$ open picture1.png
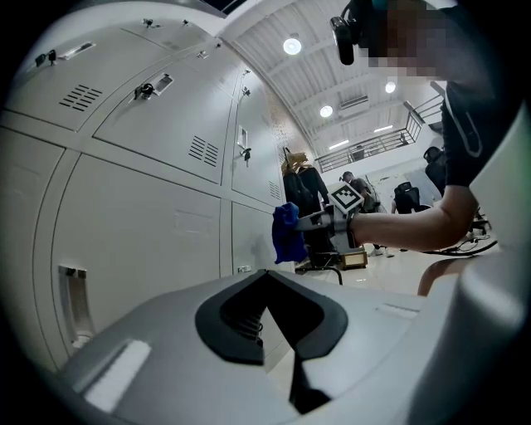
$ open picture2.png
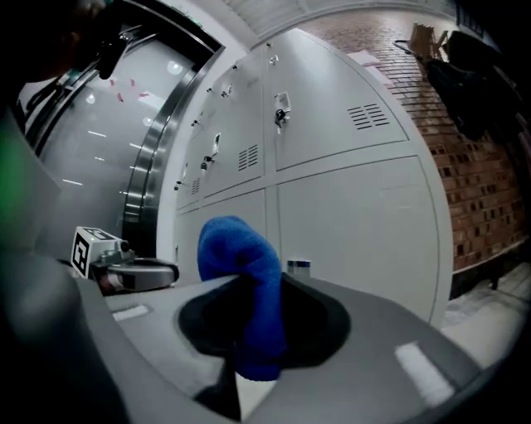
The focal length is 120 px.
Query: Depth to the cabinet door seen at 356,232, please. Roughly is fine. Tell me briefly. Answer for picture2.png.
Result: Close to 16 cm.
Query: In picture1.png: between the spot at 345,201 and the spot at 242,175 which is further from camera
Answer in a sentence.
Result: The spot at 242,175 is deeper.
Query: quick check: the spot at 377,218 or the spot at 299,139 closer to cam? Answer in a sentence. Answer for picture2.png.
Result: The closer one is the spot at 377,218.
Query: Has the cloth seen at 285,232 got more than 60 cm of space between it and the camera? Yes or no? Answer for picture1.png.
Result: no
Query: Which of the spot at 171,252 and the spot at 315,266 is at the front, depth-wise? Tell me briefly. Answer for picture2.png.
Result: the spot at 315,266
